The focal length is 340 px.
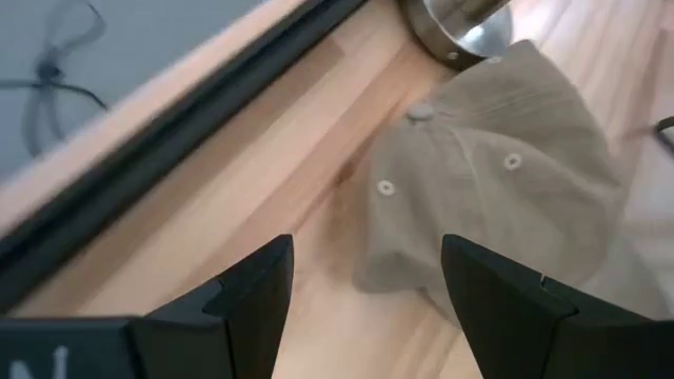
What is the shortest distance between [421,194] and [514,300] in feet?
0.297

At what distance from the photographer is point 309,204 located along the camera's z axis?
19.0 cm

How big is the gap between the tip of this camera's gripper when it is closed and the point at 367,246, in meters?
0.045

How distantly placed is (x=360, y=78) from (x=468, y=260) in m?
0.166

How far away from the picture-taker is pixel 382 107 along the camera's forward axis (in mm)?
225

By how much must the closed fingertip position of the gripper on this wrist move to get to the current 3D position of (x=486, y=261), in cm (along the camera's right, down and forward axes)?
(2.6, -0.2, -2.7)

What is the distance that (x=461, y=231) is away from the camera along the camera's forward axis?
0.156 metres

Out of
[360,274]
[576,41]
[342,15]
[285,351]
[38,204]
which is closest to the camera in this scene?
[38,204]

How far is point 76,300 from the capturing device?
0.141 m

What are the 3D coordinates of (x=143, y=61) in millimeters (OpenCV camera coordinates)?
(-103, -69, 177)

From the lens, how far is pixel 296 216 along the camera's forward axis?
0.186m

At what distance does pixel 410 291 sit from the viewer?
0.199 m

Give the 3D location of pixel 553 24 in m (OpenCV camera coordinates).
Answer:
(0.206, -0.163, 0.326)

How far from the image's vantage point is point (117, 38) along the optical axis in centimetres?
18.0

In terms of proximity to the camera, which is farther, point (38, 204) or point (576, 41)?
point (576, 41)

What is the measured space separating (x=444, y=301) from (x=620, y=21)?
40.0cm

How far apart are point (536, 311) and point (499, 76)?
19.5cm

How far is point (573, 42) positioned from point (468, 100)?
20.2 centimetres

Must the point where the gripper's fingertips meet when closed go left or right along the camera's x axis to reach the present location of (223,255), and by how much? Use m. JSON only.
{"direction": "left", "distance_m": 0.067}

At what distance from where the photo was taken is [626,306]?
0.659 ft

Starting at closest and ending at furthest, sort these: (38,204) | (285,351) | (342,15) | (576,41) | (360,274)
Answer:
(38,204), (285,351), (360,274), (342,15), (576,41)

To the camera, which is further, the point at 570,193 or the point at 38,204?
the point at 570,193

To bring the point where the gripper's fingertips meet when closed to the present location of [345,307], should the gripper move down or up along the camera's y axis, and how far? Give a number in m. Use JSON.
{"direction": "down", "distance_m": 0.043}

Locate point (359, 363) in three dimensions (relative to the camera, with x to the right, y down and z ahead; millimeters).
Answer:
(10, 90, 178)

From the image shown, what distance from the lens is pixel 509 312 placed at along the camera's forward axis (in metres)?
0.072

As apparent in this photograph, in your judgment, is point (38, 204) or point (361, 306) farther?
point (361, 306)
